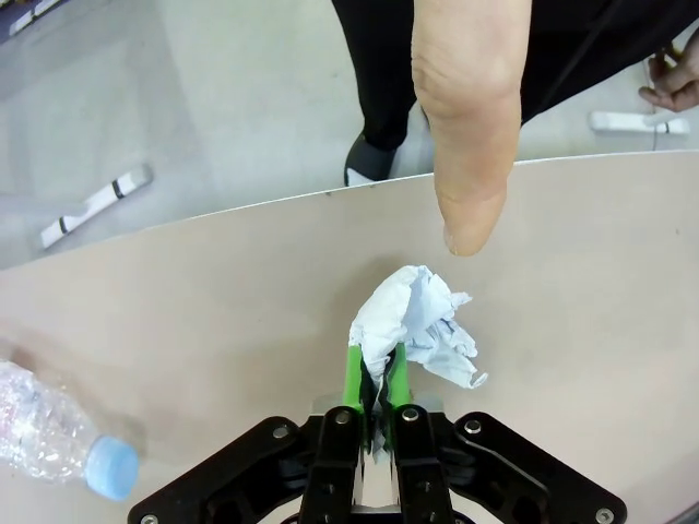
Operator: Please tell me the depth of point (632, 400) as seen from the camera.
Robot: Depth: 17.7 centimeters.
Operator: Compute the depth of the small crumpled white paper ball at (415, 322) in camera coordinates.
Robot: The depth is 15.0 centimeters.
Operator: please estimate depth for point (579, 178)
Robot: It's roughly 16.8 centimeters from the lens.
Operator: How far back from the lens is point (423, 329)?
Robot: It's 15.2 centimeters away.
Operator: Compute the depth difference, point (45, 171) minus point (478, 295).
Robot: Roughly 86.2 centimeters farther from the camera.
Operator: Point (306, 174) — depth?
Robot: Its depth is about 103.6 centimeters.
Operator: Please verify whether the lens is less than 57 centimeters from point (79, 133). (Y/N)
Robot: N
